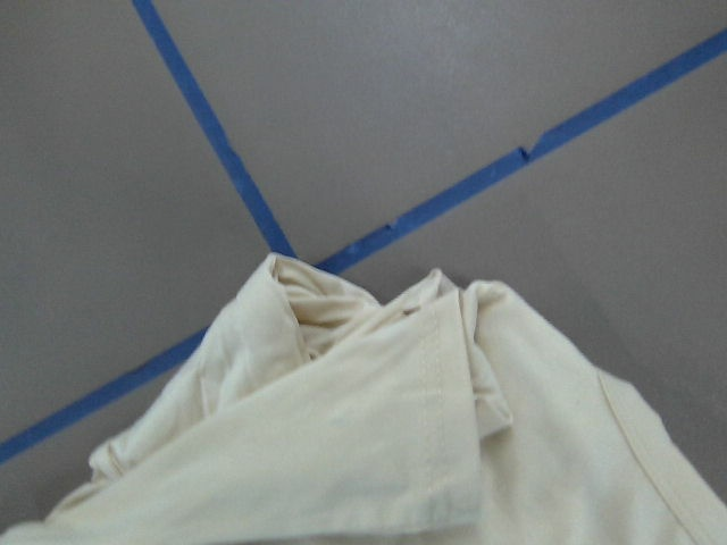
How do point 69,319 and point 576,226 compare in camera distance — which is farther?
point 69,319

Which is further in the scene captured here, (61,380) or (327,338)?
(61,380)

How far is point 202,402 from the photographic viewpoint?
0.808ft

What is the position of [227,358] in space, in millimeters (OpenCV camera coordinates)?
(-64, 41, 245)

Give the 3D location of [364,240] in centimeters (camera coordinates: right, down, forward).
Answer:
(0.0, -1.5, 26.3)

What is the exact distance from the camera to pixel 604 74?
255 millimetres

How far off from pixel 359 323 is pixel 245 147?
11.3 cm

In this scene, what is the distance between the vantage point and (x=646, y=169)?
9.74 inches

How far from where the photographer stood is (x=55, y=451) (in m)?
0.274

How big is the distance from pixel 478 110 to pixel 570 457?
16.6 cm

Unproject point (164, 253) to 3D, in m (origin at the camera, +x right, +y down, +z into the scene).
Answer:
(-0.106, -0.009, 0.277)

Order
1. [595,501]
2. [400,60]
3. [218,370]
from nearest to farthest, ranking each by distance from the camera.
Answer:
[595,501]
[218,370]
[400,60]

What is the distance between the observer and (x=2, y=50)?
0.306 meters

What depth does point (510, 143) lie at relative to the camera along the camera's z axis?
0.258m

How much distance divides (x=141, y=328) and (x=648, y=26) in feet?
0.969

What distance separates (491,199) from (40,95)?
259 millimetres

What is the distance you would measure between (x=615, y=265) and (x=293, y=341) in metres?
0.154

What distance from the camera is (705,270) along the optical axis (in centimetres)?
23.9

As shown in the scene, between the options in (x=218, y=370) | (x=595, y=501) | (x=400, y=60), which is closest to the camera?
(x=595, y=501)

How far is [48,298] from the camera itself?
28.4 cm

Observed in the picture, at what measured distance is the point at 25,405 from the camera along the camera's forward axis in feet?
0.915

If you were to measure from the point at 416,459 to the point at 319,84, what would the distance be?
19.0cm
